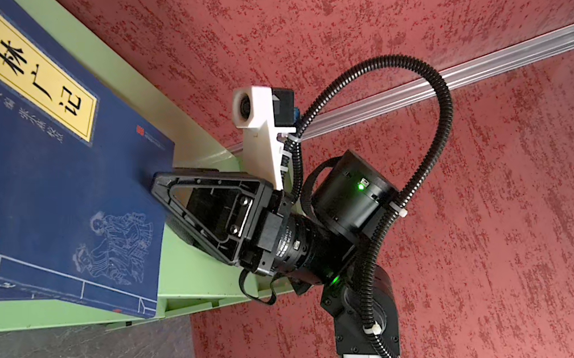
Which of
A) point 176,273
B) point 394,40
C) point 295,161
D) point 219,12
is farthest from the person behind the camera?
point 394,40

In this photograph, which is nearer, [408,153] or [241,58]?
[241,58]

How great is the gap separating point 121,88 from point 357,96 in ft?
2.084

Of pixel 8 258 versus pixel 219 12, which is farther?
pixel 219 12

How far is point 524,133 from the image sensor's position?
0.837 meters

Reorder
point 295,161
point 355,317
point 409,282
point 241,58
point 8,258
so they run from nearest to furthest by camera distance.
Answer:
point 8,258
point 355,317
point 295,161
point 241,58
point 409,282

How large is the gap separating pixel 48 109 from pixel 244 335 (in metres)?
0.778

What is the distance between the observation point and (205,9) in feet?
1.769

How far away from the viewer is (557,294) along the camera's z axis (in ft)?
2.462

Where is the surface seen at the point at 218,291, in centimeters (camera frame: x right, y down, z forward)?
(-7.3, 11.1, 39.2)

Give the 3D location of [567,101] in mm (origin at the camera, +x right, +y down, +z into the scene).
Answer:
(552, -140, 829)

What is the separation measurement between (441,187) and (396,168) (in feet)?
0.326

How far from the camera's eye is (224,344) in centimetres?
88.4

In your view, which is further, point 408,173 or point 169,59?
point 408,173

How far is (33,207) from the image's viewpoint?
0.179 m

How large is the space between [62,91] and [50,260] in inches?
3.57

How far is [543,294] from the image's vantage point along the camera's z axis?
0.756 m

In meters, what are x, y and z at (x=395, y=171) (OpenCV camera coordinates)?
(0.236, -0.011, 0.883)

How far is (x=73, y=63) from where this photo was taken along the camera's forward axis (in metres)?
0.225

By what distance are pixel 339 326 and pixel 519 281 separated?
0.577 meters

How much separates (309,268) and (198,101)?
48.5 centimetres

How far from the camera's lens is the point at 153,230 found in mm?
272

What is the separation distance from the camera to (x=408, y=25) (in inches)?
27.05
